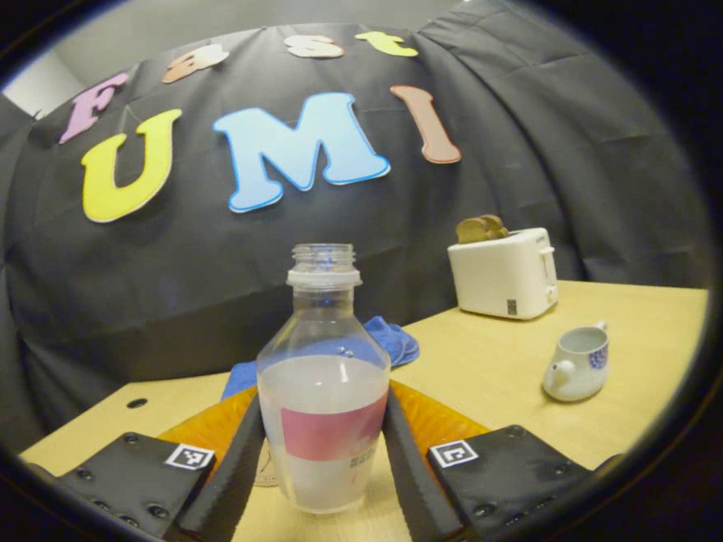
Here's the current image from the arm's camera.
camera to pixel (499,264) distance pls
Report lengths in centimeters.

46 centimeters.

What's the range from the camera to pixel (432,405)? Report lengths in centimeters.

Maybe 11 centimeters.

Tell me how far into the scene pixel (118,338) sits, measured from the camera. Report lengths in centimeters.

It's about 43 centimeters away.

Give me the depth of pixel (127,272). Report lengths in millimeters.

Roughly 441 millimeters.

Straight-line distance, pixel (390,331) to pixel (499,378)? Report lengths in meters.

I get 0.26 meters.

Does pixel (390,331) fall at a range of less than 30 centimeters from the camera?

Nope.

